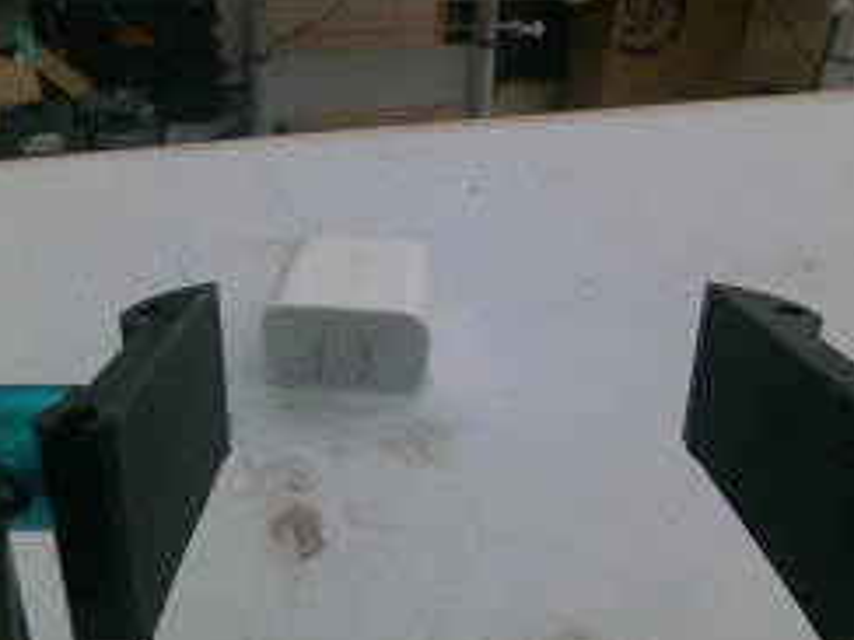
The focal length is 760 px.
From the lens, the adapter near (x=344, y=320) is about 21.0 centimetres away.
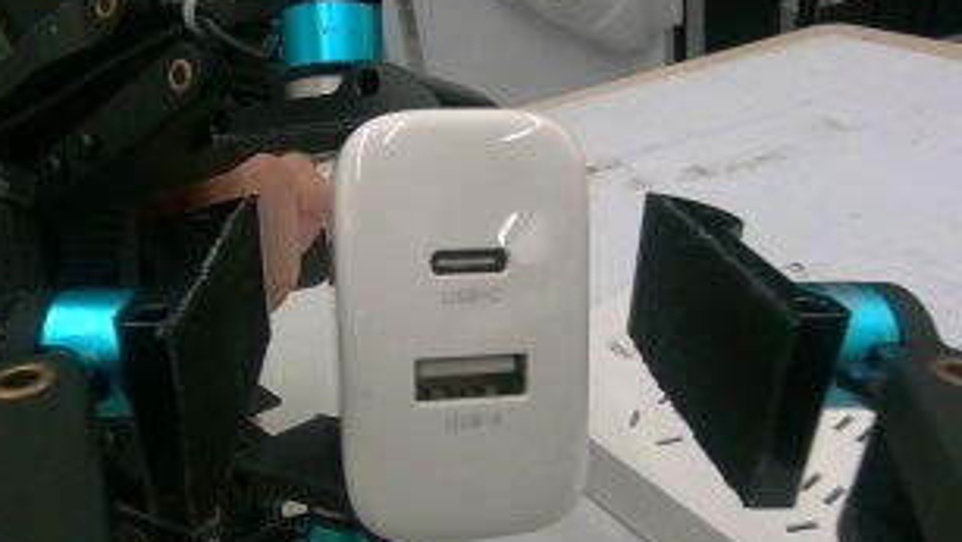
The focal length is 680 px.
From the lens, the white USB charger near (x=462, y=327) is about 7.8 centimetres away.
